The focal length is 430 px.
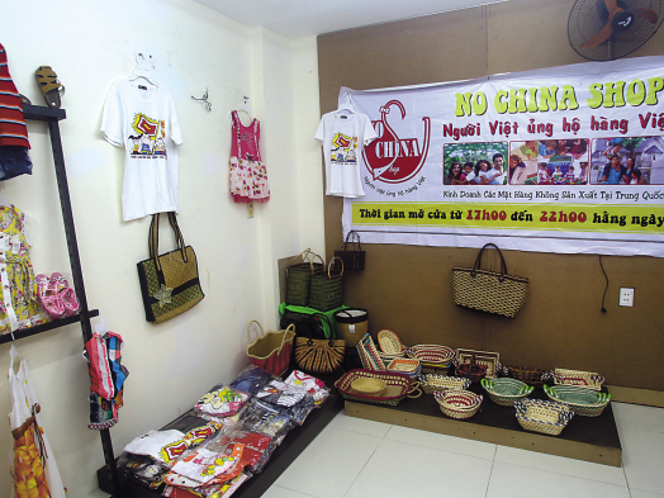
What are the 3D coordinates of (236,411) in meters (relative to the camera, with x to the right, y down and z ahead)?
(-0.59, 1.00, 2.66)

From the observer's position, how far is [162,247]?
2625 millimetres

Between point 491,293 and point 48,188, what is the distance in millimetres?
2730

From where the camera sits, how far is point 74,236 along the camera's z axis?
1.92 meters

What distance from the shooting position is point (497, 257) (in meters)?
3.19

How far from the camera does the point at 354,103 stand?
3.51 m

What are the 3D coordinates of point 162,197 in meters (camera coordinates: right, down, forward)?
(-1.00, -0.31, 2.53)

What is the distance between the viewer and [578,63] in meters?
2.84

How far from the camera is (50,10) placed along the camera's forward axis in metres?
1.97

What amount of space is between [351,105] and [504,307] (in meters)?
1.94

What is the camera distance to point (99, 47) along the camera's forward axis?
2214 millimetres

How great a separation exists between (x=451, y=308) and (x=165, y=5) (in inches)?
112

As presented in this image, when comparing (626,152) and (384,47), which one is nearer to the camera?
(626,152)

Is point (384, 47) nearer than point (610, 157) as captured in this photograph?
No

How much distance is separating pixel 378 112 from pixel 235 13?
4.15 ft

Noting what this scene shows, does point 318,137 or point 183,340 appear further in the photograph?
point 318,137

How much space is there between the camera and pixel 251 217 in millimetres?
3431

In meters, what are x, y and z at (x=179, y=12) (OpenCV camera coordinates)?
(-0.96, -1.49, 2.71)

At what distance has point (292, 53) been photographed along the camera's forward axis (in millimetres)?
3725

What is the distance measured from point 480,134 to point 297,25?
5.40ft

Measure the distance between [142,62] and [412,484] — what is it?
2.75 m
